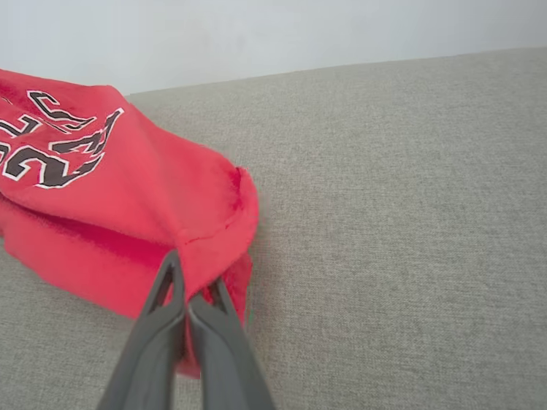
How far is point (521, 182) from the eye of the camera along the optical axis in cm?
23.9

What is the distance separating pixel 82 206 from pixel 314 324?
0.141 meters

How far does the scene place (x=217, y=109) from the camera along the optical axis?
363 mm

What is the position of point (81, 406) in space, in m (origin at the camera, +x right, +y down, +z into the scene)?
(-0.093, 0.099, 0.152)

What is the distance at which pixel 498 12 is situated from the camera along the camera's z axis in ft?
1.767

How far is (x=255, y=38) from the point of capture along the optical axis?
58.0cm

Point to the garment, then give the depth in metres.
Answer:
(98, 171), 0.209 metres

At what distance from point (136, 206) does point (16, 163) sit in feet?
0.464

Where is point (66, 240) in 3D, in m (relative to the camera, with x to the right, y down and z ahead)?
(-0.131, 0.021, 0.208)

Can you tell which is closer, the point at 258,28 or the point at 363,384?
the point at 363,384

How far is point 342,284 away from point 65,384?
155mm

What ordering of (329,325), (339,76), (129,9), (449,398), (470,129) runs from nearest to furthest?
(449,398) → (329,325) → (470,129) → (339,76) → (129,9)

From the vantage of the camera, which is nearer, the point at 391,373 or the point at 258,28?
the point at 391,373

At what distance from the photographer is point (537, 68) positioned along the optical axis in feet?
1.195

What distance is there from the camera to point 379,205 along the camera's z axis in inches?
9.14

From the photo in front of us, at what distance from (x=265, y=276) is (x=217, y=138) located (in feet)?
0.508

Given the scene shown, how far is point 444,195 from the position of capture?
23.5 centimetres

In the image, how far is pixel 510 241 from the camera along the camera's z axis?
207mm
